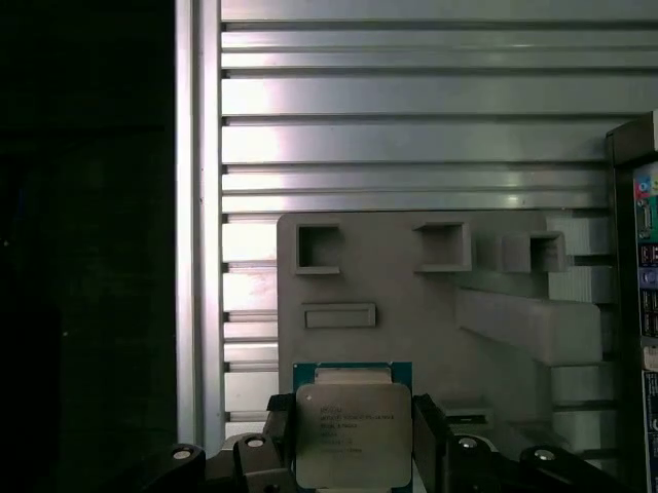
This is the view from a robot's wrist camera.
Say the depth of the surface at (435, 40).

About 34.0 centimetres

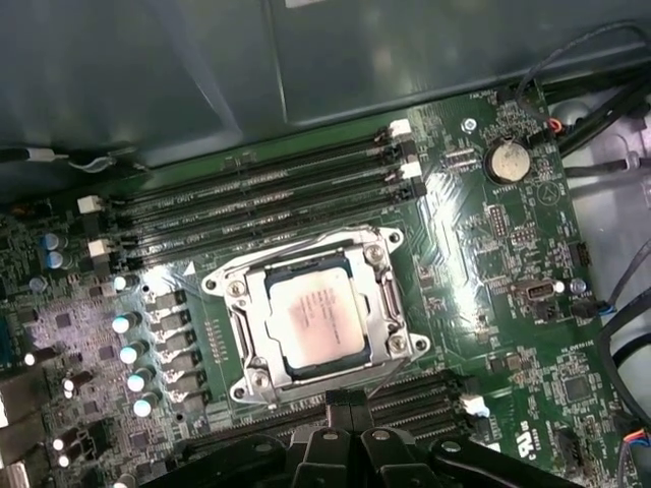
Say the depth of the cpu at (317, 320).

About 19.4 centimetres

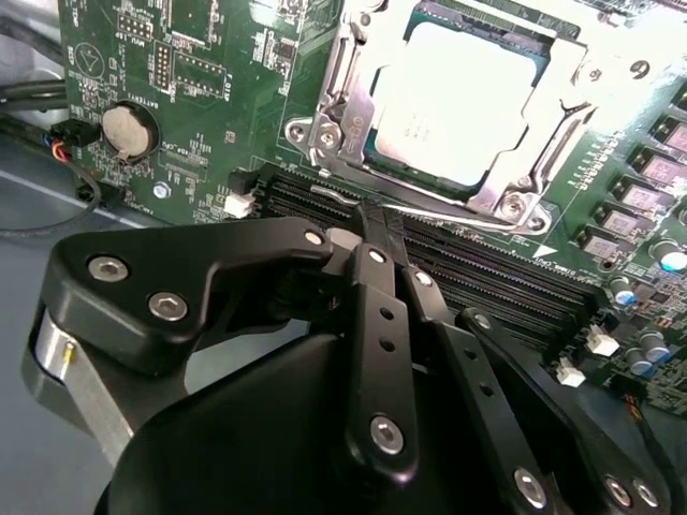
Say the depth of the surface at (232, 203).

About 15.9 centimetres

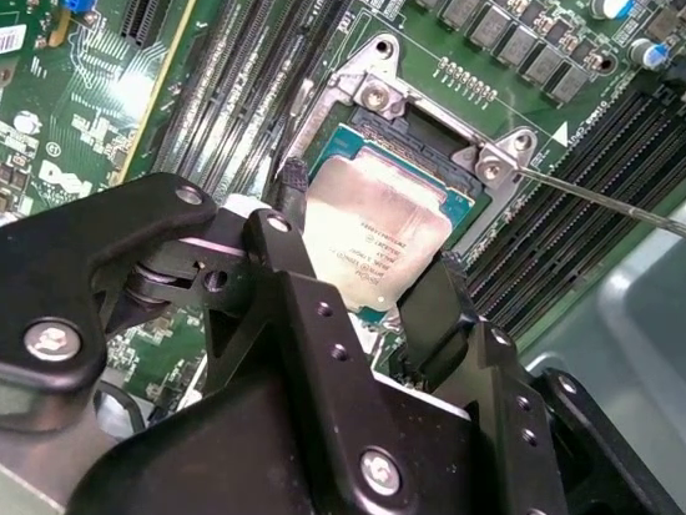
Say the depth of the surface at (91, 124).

About 16.8 centimetres

